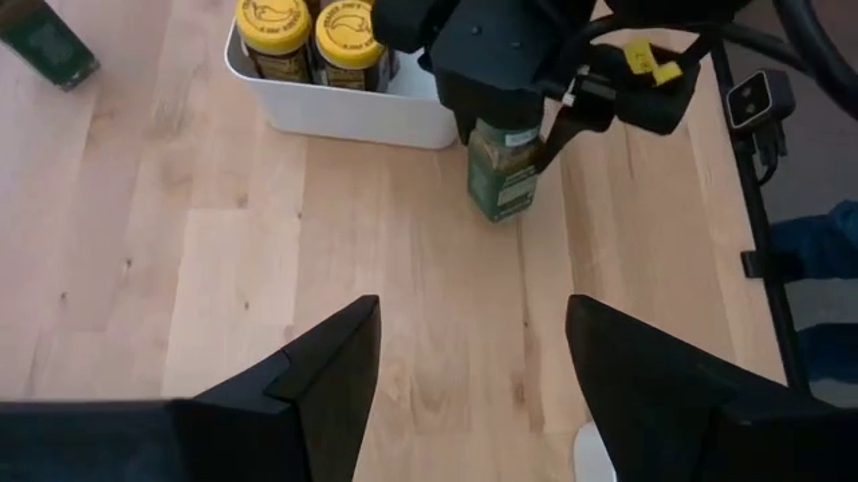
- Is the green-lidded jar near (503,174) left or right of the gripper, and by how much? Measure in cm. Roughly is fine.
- I'd say 4 centimeters to the right.
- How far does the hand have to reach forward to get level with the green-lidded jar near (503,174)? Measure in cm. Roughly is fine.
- About 21 centimeters along the axis.
